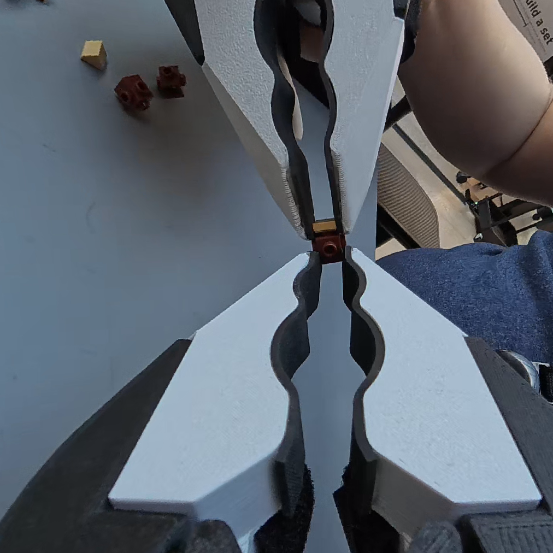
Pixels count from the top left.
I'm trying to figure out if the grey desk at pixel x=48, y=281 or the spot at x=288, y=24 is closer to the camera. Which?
the grey desk at pixel x=48, y=281
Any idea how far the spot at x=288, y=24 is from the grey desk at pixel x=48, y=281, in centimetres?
around 12.8 cm
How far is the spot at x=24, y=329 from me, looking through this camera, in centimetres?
around 13.6 cm
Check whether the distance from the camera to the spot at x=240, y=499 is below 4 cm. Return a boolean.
false
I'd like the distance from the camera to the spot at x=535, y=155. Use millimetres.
around 308 mm
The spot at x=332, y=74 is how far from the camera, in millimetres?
around 133 mm
